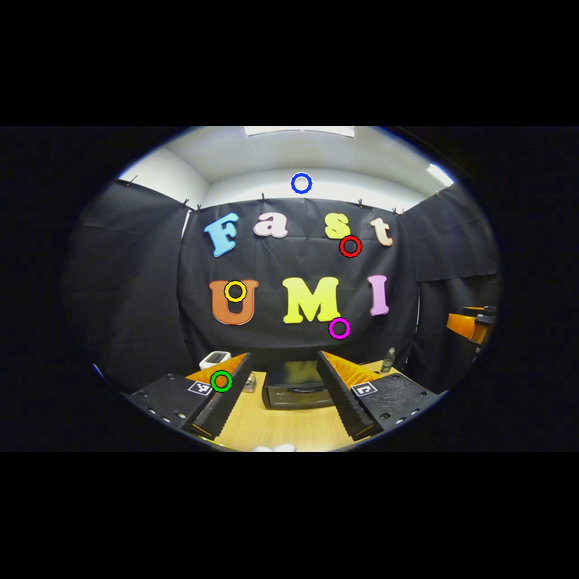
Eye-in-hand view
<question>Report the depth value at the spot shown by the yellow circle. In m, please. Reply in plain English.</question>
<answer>0.767 metres, roughly.</answer>
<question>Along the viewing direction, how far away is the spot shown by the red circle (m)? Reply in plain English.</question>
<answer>Roughly 0.789 metres from the viewpoint.</answer>
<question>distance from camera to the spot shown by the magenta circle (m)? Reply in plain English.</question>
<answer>The camera is 0.753 metres from the spot shown by the magenta circle.</answer>
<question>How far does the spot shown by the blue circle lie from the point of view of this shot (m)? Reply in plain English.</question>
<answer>That's 0.839 metres.</answer>
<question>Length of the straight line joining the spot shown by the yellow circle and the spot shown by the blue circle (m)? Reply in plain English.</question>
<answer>Straight line: 1.067 metres.</answer>
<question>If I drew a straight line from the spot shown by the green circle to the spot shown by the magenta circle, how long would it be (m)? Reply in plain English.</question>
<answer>They're about 0.772 metres apart.</answer>
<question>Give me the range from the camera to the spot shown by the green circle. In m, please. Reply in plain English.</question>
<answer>Its depth is about 0.080 metres.</answer>
